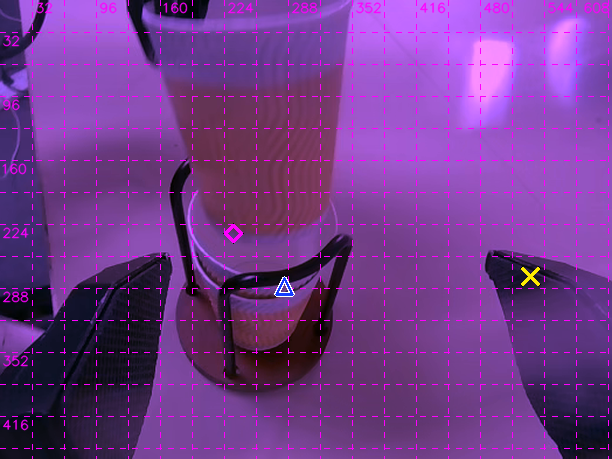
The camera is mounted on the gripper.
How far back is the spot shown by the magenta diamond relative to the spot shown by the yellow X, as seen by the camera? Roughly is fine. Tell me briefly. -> 11 centimeters farther.
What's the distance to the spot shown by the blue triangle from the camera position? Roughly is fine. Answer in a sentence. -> It's roughly 21 centimeters from the lens.
